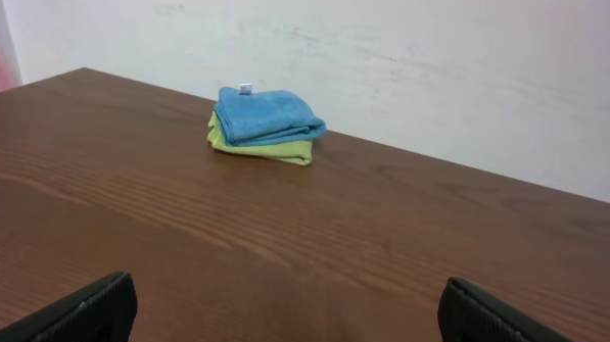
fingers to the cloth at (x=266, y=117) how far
40.9 cm.
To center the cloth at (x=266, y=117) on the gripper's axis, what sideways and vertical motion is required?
3.0 cm to the left, then 6.8 cm down.
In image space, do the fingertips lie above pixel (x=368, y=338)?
Yes.
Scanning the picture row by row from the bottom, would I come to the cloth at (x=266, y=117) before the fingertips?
No.
